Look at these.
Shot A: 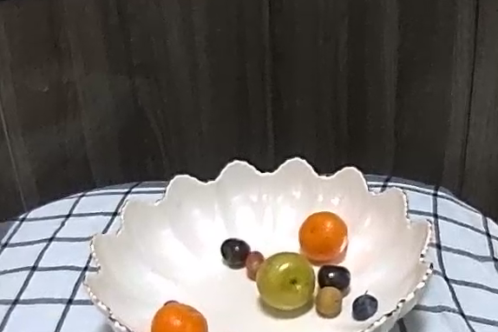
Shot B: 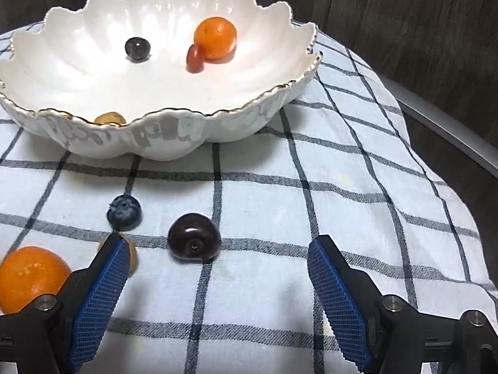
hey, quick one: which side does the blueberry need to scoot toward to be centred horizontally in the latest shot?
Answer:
Right
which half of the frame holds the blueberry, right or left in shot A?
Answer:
Right
